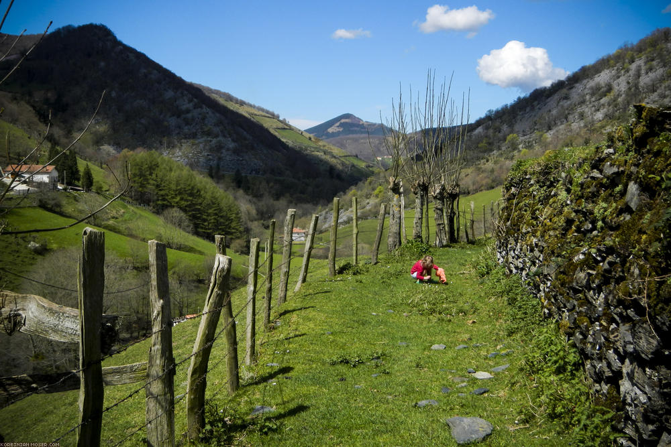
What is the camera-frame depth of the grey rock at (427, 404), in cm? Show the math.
Edge pixels: (415, 405), (438, 402)
Physical span across the view ≈ 39.1 cm
Span in the image = √((438 − 415)² + (405 − 402)²) = 23 px
Focal length ≈ 410 px
Depth = focal length × physical span ÷ span in the image = 410 × 39.1 ÷ 23 = 697.0 cm
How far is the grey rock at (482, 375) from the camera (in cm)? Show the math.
Edge pixels: (472, 375), (492, 375)
Physical span across the view ≈ 38.3 cm
Span in the image = 492 − 472 = 20 px
Depth = focal length × physical span ÷ span in the image = 410 × 38.3 ÷ 20 = 785.1 cm
